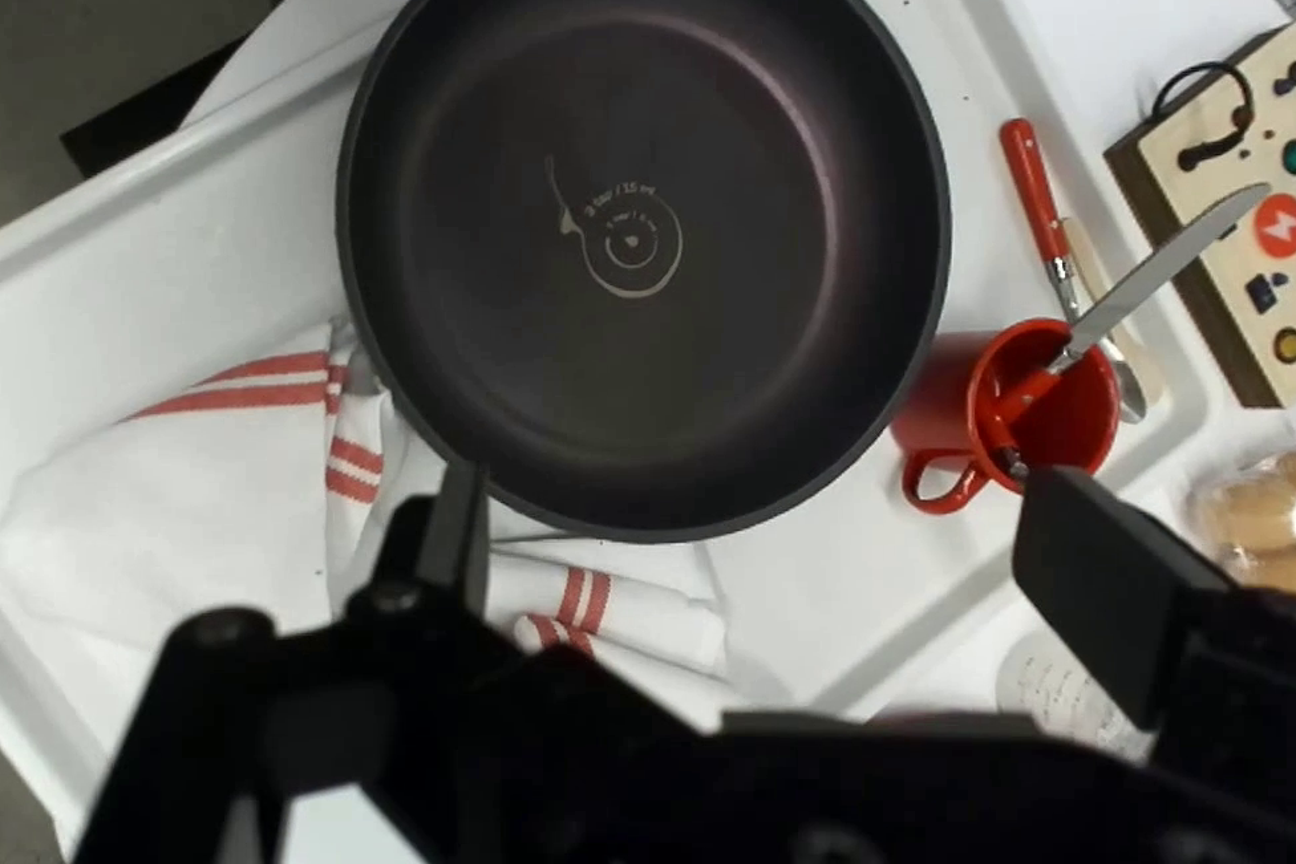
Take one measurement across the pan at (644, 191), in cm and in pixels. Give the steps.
Physical size ≈ 29.9 cm
Edges: (337, 224), (948, 224)
Apparent size = 948 − 337 = 611 px
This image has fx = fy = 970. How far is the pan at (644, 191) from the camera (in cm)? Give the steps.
Depth = focal length × physical size ÷ apparent size = 970 × 29.9 ÷ 611 = 47.5 cm
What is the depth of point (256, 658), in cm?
10.1
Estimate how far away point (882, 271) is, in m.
0.511
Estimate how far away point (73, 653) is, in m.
0.462
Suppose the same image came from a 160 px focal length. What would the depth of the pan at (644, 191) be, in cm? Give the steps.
Depth = focal length × physical size ÷ apparent size = 160 × 29.9 ÷ 611 = 7.8 cm
